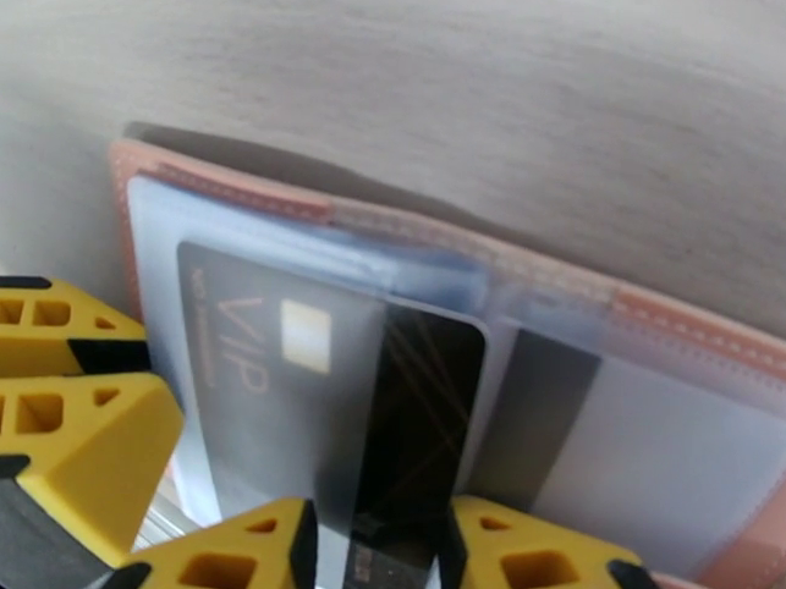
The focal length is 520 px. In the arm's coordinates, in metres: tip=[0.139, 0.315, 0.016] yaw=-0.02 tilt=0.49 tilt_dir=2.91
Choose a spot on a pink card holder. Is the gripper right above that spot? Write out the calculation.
Pink card holder: pixel (778, 423)
Spot straight below the gripper: (398, 521)
Error right in the picture ≈ 0.061 m
Error up in the picture ≈ 0.034 m
Picture right, in the arm's axes = (cos(yaw), sin(yaw)) = (cos(-0.02), sin(-0.02)) = (1.000, -0.020)
Picture up, in the arm's axes = (-sin(yaw), cos(yaw)) = (0.020, 1.000)
Move = error right · picture right + error up · picture up = 0.061 · (1.000, -0.020) + 0.034 · (0.020, 1.000) = (0.062, 0.033) m
New position = tip + move = (0.139, 0.315) + (0.062, 0.033) = (0.201, 0.348) m
Distance to move = √(0.062² + 0.033²) = 0.070 m
Lined up (within 0.02 m)? 0.070 ≥ 0.02, so no
